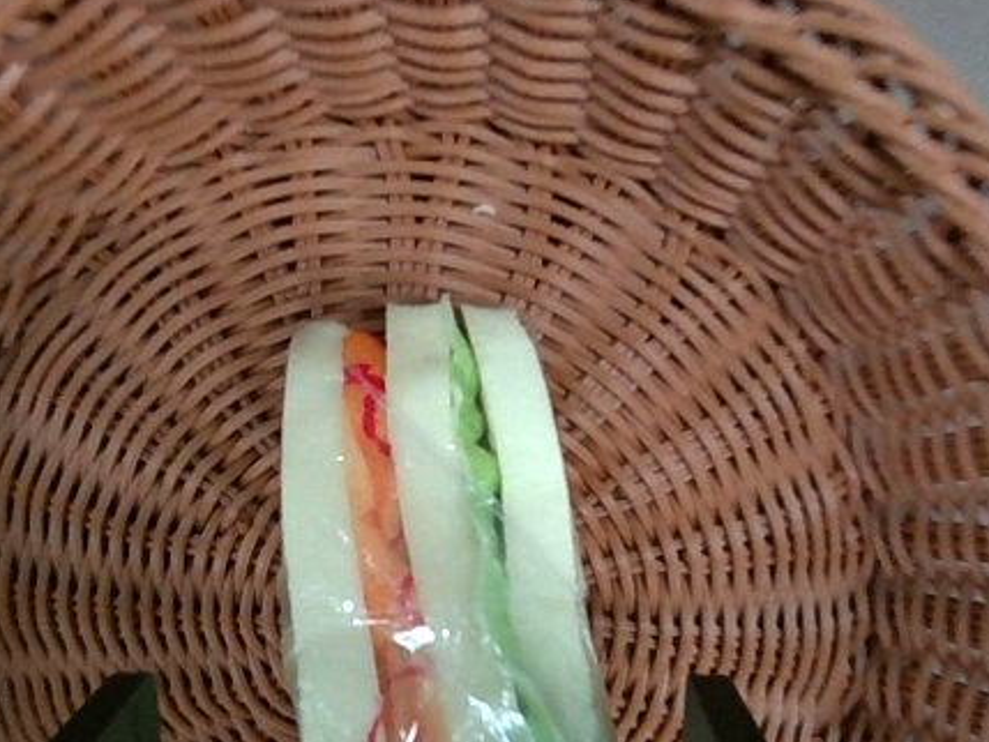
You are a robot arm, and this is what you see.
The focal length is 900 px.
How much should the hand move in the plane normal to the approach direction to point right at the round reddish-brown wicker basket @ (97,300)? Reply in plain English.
In the gripper's own frame, pointing the fingers straight at the round reddish-brown wicker basket @ (97,300) calls for a shift of 7.8 centimeters left and 6.8 centimeters up.
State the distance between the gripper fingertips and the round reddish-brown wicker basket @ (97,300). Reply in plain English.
Measured at the fingertips, my distance to the round reddish-brown wicker basket @ (97,300) is 11.6 centimeters.
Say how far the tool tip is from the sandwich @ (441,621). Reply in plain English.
The Euclidean distance from the gripper fingertips to the sandwich @ (441,621) is 1.7 centimeters.
